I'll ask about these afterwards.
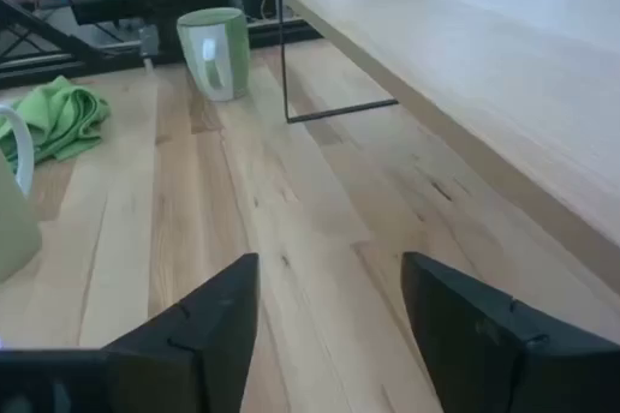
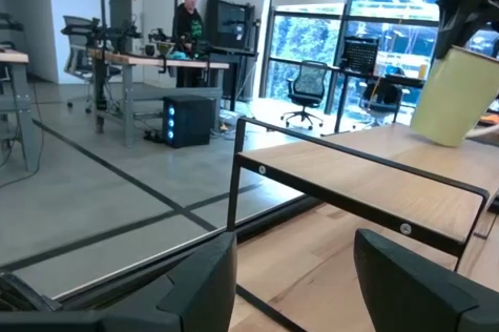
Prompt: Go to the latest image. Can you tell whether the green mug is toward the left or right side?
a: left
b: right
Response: b

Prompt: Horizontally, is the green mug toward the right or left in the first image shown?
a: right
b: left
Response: b

